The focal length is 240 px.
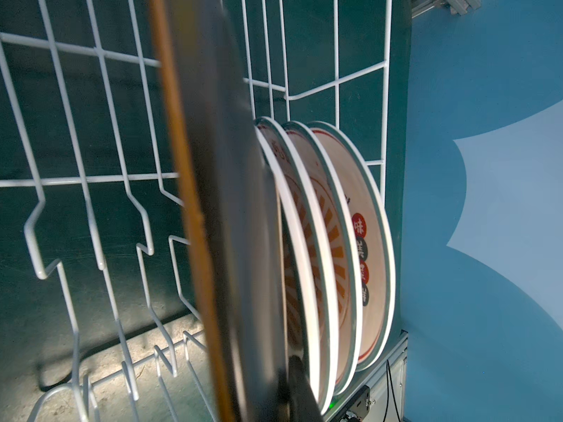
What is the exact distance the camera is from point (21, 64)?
143 millimetres

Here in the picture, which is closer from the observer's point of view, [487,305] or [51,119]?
[51,119]

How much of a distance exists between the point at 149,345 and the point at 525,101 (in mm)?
652

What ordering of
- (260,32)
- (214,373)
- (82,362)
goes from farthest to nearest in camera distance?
(260,32), (82,362), (214,373)

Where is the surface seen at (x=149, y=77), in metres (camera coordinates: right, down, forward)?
(-0.106, -0.099, 0.189)

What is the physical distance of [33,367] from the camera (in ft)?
0.524

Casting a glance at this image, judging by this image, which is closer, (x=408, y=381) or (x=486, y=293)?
(x=486, y=293)

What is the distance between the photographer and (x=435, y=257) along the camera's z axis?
22.39 inches

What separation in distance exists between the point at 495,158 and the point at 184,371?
24.00 inches

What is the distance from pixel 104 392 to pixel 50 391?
3.9 cm

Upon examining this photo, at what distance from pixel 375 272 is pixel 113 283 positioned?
0.204 m

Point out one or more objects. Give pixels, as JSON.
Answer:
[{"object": "black-backed square plate", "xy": [227, 219]}]

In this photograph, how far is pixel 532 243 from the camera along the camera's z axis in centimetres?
45.4

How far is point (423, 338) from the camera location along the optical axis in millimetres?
620

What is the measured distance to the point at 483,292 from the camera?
0.516 m

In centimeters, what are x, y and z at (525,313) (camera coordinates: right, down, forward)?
(47.4, 18.7, 47.5)

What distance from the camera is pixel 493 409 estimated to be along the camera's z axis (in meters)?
0.535

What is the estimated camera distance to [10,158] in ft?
0.472
